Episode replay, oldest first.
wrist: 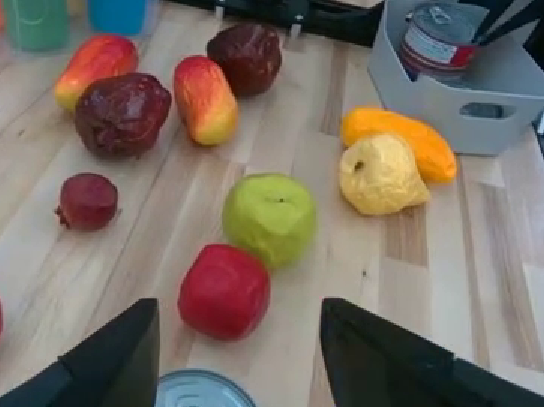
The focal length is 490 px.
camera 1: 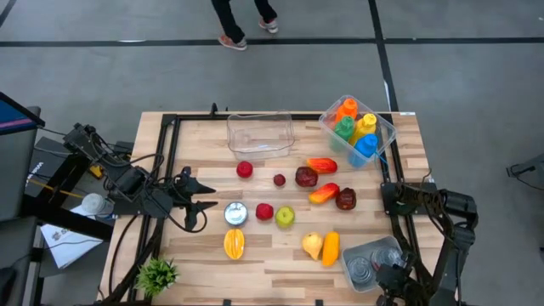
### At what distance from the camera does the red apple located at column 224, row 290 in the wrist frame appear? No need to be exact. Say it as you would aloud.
thirty-two centimetres

